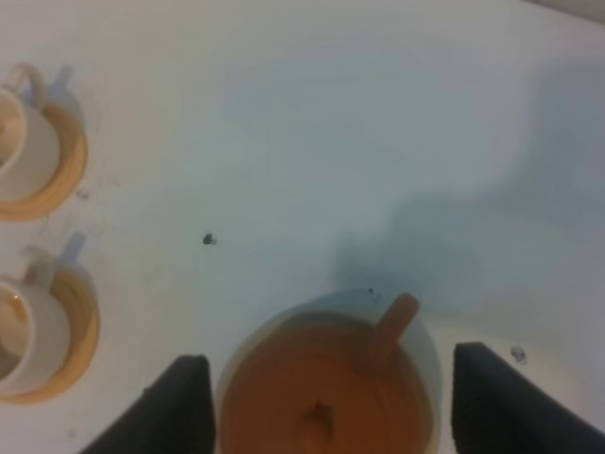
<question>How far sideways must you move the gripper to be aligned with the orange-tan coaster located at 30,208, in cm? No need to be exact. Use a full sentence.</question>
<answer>Taken left-right from the claw, the orange-tan coaster located at 30,208 is located 15 cm left.</answer>
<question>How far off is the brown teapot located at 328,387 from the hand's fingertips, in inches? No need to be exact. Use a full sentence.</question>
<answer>The gap from the gripper tips to the brown teapot located at 328,387 is around 5 in.</answer>
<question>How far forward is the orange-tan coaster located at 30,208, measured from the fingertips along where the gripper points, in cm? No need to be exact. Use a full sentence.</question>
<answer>Looking down the gripper's axis, the fingertips are behind the orange-tan coaster located at 30,208 by 20 cm.</answer>
